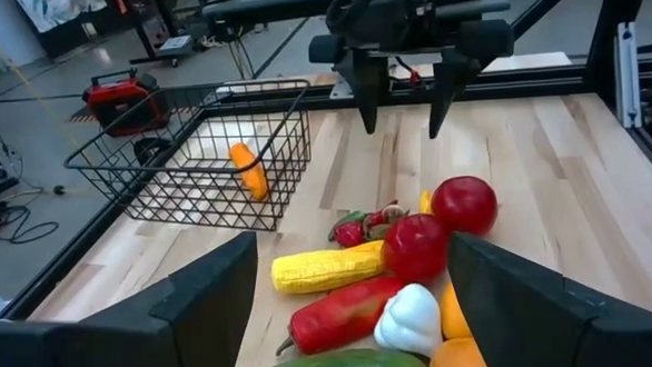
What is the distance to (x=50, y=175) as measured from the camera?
251.8cm

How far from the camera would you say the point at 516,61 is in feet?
2.33

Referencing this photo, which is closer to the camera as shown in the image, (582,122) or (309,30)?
(582,122)

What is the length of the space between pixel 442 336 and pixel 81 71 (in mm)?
5101

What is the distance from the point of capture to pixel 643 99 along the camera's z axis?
0.58 metres

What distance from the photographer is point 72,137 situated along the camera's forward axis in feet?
9.71

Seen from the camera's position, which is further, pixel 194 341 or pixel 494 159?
pixel 494 159

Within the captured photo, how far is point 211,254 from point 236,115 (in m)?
0.70

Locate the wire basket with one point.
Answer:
(140, 170)

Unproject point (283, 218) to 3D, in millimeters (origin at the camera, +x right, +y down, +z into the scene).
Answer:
(-57, 46, 479)

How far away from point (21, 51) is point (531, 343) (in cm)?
646.9

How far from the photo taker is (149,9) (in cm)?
393.8

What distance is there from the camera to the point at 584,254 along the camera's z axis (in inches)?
14.16

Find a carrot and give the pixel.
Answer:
[250, 170]

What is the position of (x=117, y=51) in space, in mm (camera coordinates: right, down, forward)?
(-2648, -1673, 4496)

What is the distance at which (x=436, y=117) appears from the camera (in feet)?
1.12

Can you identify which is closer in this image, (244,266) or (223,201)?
(244,266)

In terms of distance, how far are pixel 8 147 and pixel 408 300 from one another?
12.184ft

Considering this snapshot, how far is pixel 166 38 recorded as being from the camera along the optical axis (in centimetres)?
405.9
